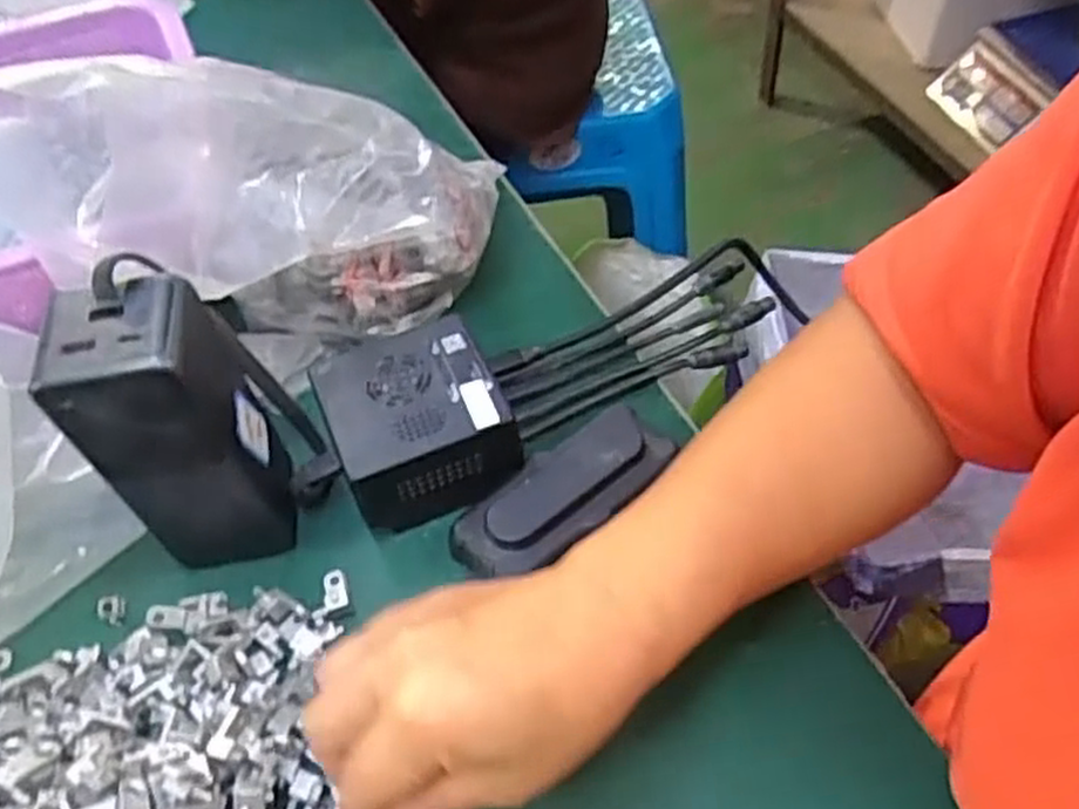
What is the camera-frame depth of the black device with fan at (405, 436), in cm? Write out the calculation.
Opposite edges: (381, 336), (450, 515)
Physical size across the view ≈ 8.8 cm
Size in pixels = √((450 - 381)² + (515 - 336)²) = 192 px
Focal length ≈ 890 px
Depth = focal length · physical size / size in pixels = 890 · 8.8 / 192 = 40.8 cm
